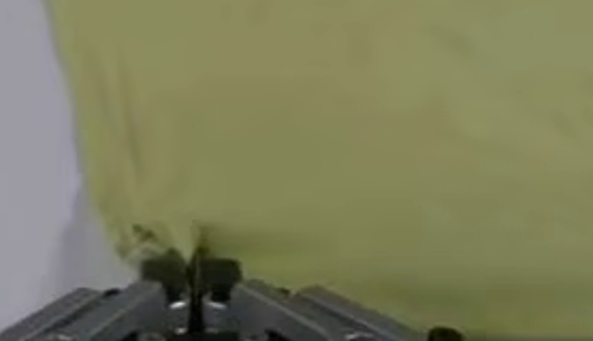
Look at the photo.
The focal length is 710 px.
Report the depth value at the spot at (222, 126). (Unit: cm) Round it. 38 cm from the camera.
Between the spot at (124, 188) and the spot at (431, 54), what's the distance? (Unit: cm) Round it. approx 25 cm
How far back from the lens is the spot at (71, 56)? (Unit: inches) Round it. Estimated at 16 in.
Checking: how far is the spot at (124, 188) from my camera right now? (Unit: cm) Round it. I'd say 33 cm.
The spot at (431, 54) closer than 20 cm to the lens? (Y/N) N
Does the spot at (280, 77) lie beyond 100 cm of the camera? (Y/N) N
